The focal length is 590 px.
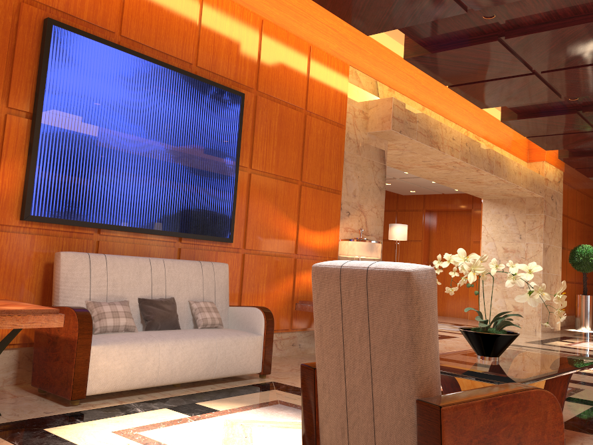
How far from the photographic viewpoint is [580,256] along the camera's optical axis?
13.4 m

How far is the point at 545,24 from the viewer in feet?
17.8

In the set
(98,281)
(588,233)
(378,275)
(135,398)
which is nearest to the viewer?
(378,275)

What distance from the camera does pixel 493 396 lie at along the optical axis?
1.76 m

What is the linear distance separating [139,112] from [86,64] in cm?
56

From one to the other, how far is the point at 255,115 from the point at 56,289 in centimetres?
270

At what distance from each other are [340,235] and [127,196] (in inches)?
121

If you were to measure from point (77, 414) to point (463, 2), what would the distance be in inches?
171

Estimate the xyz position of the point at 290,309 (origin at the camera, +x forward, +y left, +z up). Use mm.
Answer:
(6311, 67, -927)

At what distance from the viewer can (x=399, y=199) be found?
51.5 ft

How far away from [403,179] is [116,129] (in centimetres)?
852

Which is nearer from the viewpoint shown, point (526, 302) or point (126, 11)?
point (126, 11)

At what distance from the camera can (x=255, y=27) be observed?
5886 millimetres

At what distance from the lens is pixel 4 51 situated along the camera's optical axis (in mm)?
3990

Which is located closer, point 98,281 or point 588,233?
point 98,281

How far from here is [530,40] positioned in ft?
18.6

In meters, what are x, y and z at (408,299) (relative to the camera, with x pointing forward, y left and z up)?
(1.74, -0.33, -0.23)

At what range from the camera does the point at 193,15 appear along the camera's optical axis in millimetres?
5259

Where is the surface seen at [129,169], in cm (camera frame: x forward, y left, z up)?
(470, 133, 43)

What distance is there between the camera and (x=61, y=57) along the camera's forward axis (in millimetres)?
4249

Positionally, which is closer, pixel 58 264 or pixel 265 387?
pixel 58 264

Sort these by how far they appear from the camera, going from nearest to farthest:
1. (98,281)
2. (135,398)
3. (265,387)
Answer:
(135,398) → (98,281) → (265,387)

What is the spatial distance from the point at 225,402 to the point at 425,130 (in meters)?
5.22
